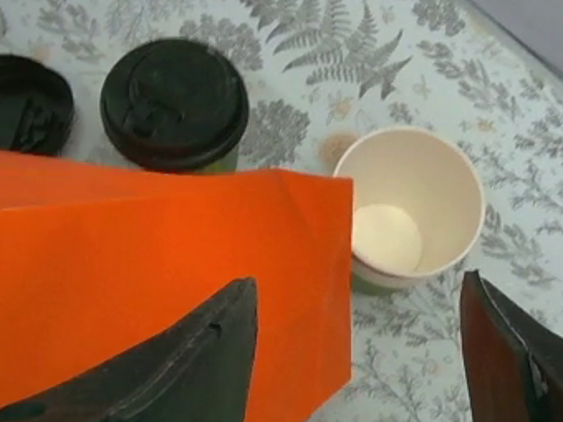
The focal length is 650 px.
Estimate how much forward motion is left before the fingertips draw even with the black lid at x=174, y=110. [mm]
215
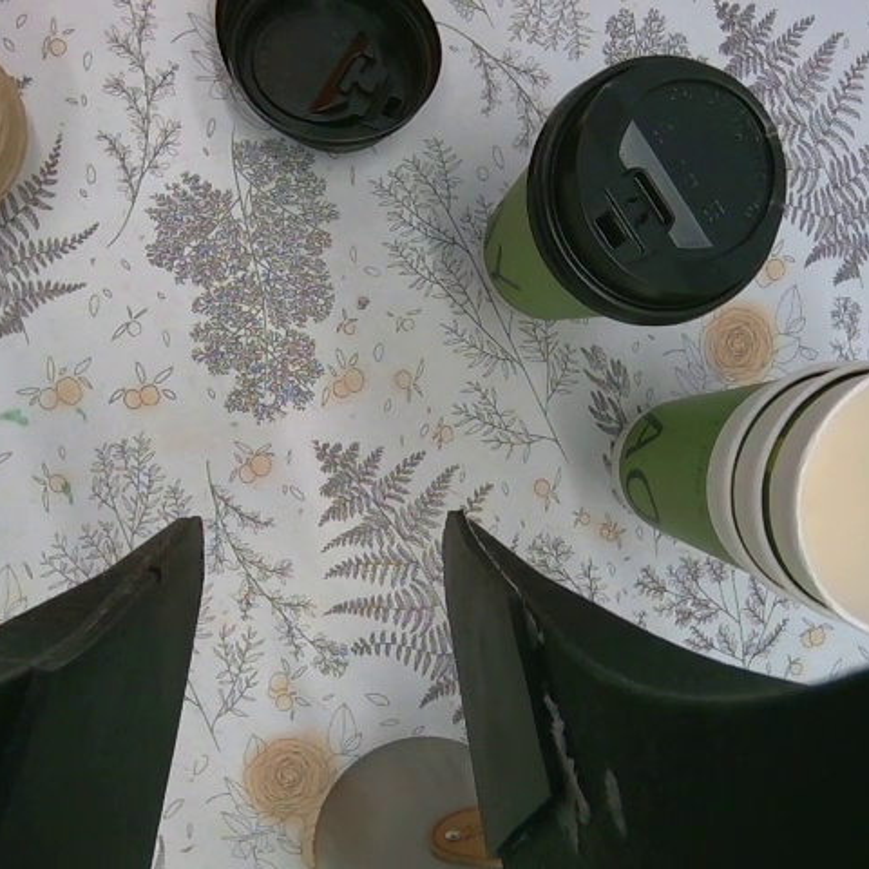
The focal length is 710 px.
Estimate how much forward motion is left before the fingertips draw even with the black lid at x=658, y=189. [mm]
132
